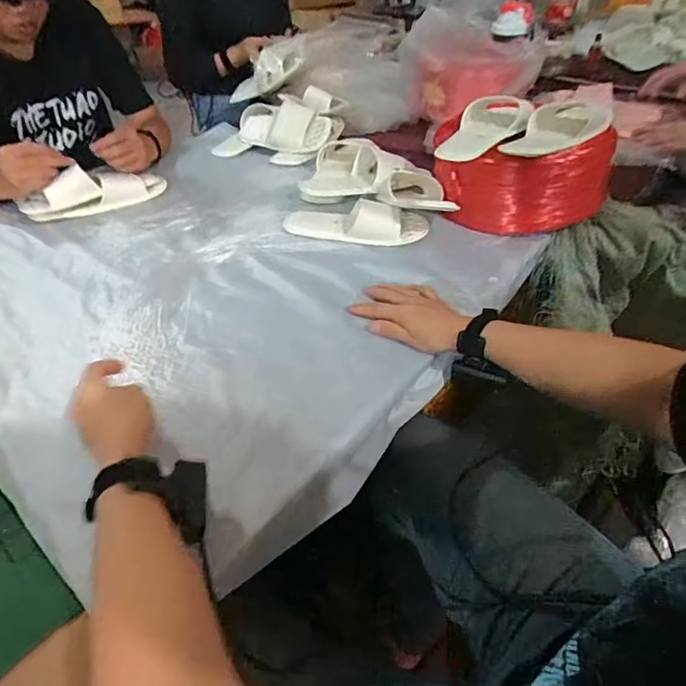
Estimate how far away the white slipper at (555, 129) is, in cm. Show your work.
Edges: (497, 148), (612, 111)
Actual size parallel to the image plane ~ 18.2 cm
Size in pixels = sqrt((612 - 497)**2 + (148 - 111)**2) = 121 px
Focal length ~ 490 px
Depth = focal length * actual size / size in pixels = 490 * 18.2 / 121 = 73.7 cm
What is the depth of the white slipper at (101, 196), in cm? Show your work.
Edges: (16, 206), (164, 178)
Actual size parallel to the image plane ~ 28.9 cm
Size in pixels = sqrt((164 - 16)**2 + (206 - 178)**2) = 151 px
Depth = focal length * actual size / size in pixels = 490 * 28.9 / 151 = 93.8 cm
